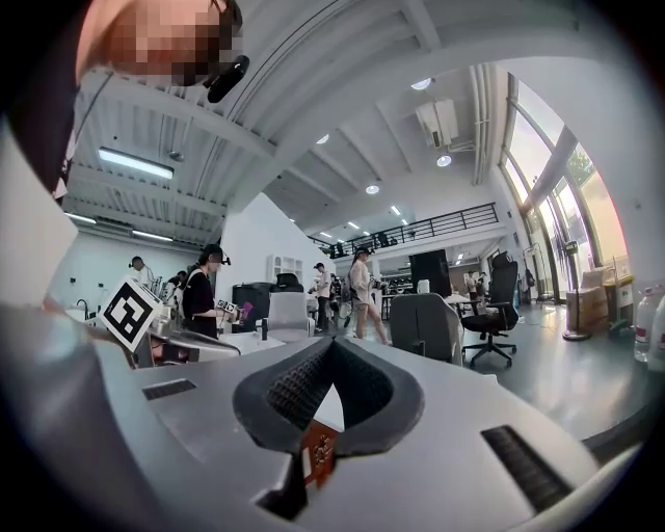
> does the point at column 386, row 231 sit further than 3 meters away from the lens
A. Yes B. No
A
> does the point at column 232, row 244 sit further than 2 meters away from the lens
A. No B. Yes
B
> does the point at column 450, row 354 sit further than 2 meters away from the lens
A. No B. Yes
A
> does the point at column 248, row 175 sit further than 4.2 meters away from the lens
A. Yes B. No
B
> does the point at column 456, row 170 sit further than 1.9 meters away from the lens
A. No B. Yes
B
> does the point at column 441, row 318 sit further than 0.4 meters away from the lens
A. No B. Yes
B
